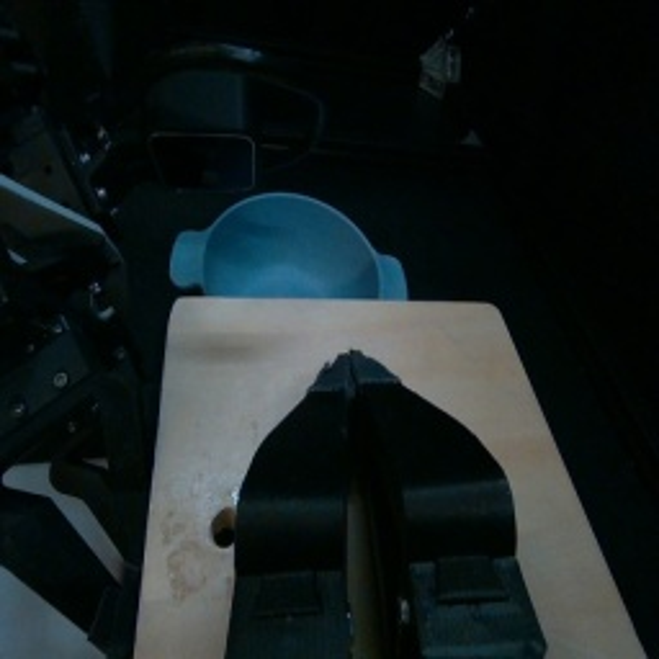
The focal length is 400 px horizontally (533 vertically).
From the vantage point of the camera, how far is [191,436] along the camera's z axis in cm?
14.6

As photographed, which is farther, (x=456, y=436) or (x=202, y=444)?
(x=202, y=444)

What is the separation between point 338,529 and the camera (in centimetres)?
7.2

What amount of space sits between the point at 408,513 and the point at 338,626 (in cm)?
1.9

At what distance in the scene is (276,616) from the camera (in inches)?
2.66

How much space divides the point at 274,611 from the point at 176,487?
0.08 metres

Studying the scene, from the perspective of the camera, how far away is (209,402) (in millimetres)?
154

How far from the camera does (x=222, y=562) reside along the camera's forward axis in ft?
0.41

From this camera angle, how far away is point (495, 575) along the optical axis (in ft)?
0.23

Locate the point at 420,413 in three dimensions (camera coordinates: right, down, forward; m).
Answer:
(0.023, 0.015, 0.097)

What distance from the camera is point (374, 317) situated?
7.64 inches

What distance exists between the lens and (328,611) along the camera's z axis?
2.68 inches

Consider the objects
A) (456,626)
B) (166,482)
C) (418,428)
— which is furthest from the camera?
(166,482)

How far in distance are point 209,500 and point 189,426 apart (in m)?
0.02

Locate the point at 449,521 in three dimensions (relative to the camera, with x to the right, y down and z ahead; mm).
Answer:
(22, 25, 71)

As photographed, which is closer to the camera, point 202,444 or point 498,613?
point 498,613

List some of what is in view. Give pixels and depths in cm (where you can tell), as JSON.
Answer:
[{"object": "bowl", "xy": [284, 250]}, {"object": "box", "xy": [220, 438], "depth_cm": 14.7}]
